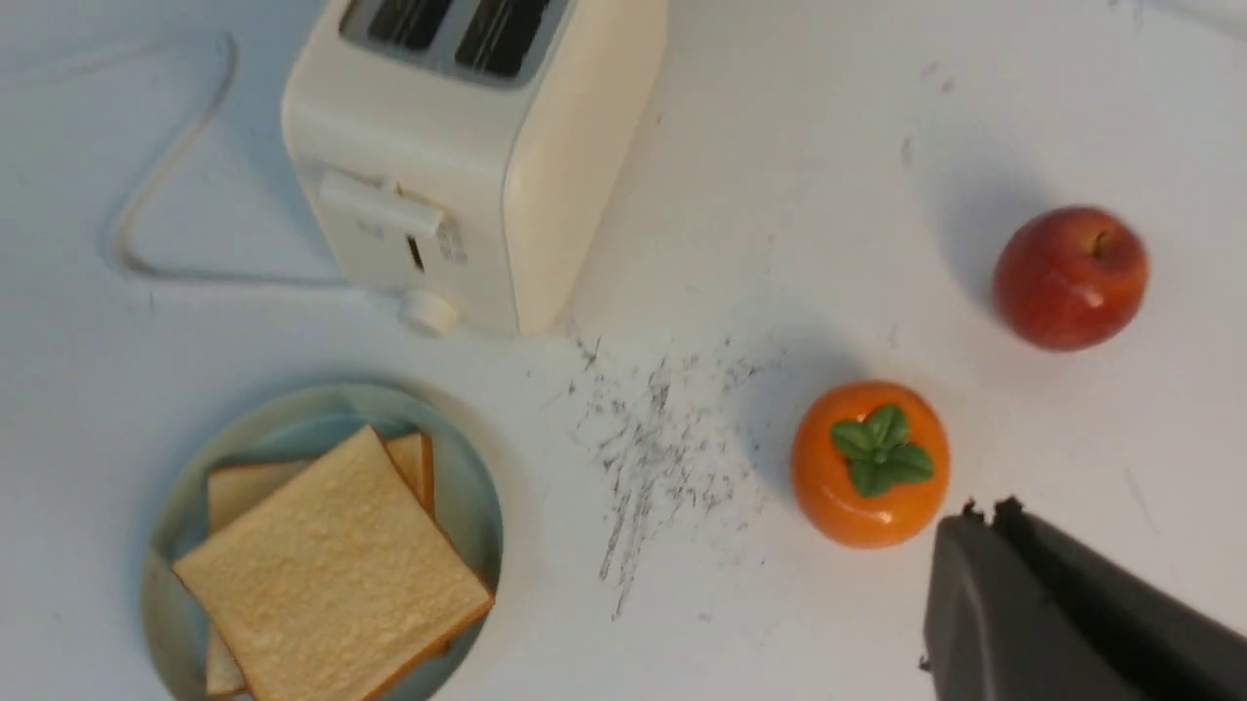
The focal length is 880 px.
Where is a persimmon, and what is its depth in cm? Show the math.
Pixel: (872, 441)
Edge pixels: (870, 381), (870, 547)
Apparent size = 547 - 381 = 166 px
Real size ~ 8.7 cm
Depth = focal length * real size / apparent size = 880 * 8.7 / 166 = 46.1 cm
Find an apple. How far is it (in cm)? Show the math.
Pixel: (1072, 266)
Edge pixels: (1021, 229), (1121, 329)
Apparent size = sqrt((1121 - 1021)**2 + (329 - 229)**2) = 141 px
Real size ~ 7.7 cm
Depth = focal length * real size / apparent size = 880 * 7.7 / 141 = 48.1 cm
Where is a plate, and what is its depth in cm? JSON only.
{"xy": [300, 424], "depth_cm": 52.2}
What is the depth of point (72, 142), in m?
0.613
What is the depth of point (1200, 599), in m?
0.478
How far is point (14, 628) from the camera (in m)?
0.483
